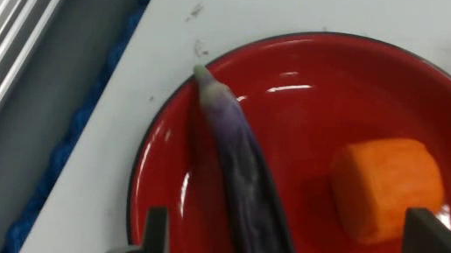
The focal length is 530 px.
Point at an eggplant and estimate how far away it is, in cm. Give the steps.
Position in the image: (247, 193)
Opposite edges: (225, 192), (271, 178)
Size in the image = sqrt((271 - 225)**2 + (192 - 178)**2) = 48 px
Real size ~ 2.9 cm
Depth = focal length * real size / size in the image = 530 * 2.9 / 48 = 32.0 cm
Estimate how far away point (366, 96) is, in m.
0.376
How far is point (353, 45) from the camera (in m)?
0.370
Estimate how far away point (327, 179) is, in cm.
35.7
